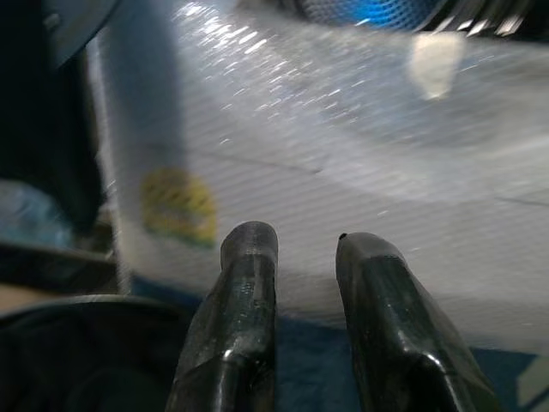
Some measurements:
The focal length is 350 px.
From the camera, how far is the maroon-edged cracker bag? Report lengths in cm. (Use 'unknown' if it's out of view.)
unknown

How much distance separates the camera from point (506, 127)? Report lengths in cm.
26.5 centimeters.

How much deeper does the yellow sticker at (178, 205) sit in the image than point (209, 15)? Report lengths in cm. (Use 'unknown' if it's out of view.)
6.4 centimeters.

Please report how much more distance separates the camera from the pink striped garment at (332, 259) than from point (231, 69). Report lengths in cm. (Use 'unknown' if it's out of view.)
unknown

